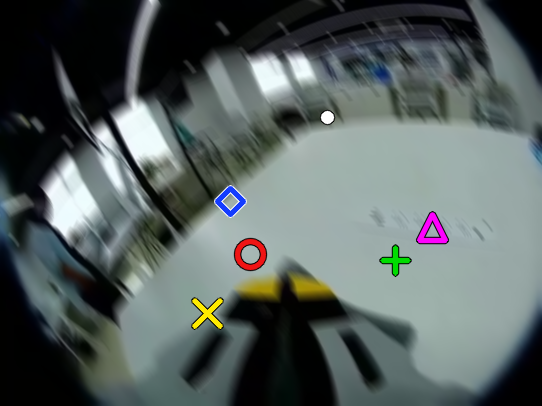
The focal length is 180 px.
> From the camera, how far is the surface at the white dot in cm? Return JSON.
{"estimate_cm": 244.1}
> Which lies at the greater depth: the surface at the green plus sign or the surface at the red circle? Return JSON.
{"estimate": "surface at the red circle"}
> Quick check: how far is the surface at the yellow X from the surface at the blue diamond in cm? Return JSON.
{"estimate_cm": 36.3}
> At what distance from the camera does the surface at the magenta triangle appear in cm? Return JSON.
{"estimate_cm": 21.1}
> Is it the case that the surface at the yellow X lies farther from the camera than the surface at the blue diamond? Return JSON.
{"estimate": false}
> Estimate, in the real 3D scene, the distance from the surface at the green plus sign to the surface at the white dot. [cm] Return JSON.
{"estimate_cm": 262.7}
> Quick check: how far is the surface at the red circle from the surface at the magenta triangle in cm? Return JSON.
{"estimate_cm": 33.9}
